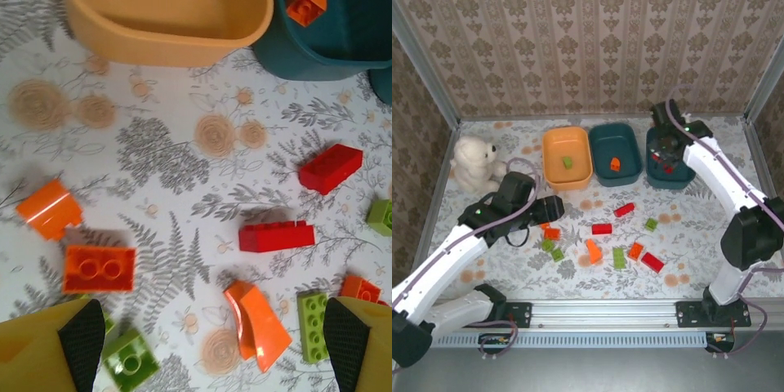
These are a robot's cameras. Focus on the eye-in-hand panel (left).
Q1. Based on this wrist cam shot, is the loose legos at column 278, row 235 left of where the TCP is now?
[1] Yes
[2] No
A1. 2

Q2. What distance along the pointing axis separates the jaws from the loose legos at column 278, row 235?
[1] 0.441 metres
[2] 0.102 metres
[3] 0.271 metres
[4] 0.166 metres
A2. 4

